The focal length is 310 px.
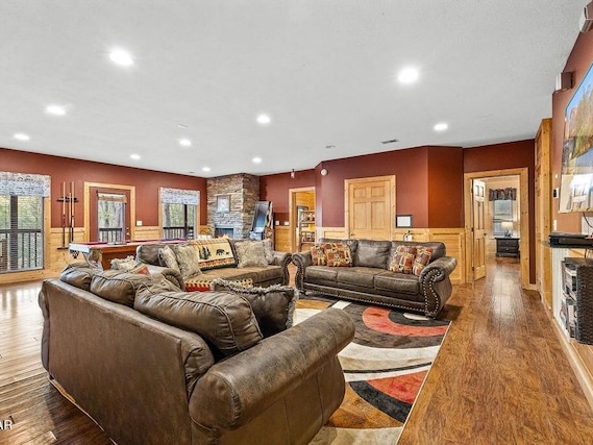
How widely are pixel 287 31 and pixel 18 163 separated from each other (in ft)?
20.7

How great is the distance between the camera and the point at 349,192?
660 centimetres

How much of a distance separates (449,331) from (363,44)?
9.44ft

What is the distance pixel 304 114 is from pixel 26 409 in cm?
378

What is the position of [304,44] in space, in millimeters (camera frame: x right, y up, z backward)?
(65, 1404, -2422)

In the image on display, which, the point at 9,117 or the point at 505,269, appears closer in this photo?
the point at 9,117

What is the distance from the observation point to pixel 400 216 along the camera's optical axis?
19.4 ft

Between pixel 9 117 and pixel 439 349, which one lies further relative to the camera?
pixel 9 117

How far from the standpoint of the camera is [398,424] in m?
1.77

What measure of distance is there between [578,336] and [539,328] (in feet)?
6.30

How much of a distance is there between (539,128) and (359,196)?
10.2 feet

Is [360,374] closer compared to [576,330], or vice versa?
[576,330]

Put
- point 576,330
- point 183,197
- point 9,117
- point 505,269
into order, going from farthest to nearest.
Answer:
point 183,197, point 505,269, point 9,117, point 576,330

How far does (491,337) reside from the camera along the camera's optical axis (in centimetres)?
306

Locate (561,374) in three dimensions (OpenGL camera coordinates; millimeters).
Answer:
(2020, -1161, -2352)

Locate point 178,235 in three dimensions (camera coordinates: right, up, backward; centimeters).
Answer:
(-342, -36, -893)

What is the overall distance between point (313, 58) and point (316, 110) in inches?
49.6

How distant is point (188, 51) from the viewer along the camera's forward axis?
8.24ft

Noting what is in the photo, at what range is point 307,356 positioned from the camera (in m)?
1.31

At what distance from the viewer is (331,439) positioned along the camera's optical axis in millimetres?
1668

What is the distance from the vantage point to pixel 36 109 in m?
3.76

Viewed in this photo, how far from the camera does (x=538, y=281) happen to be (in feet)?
15.7

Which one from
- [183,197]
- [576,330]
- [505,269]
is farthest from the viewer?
[183,197]
